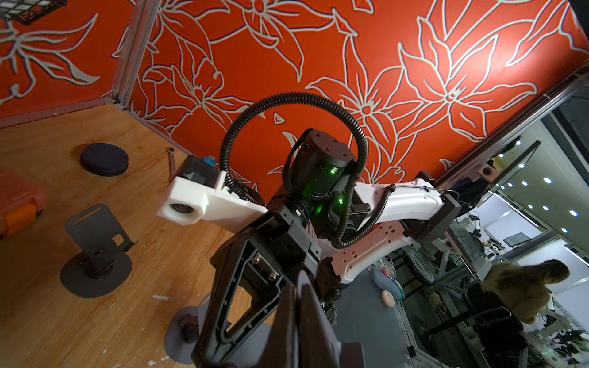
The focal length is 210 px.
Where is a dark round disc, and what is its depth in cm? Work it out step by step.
Location: (103, 159)
Edge pixels: (100, 175), (109, 143)
Size in the image = √((109 − 100)² + (175 − 143)²) = 33 px
Real size ≈ 7.8 cm
Distance = focal length × real size ÷ size in the image = 210 × 7.8 ÷ 33 = 49.6 cm
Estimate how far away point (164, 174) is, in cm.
56.7
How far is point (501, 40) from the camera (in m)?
0.545
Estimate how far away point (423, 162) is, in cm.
72.2
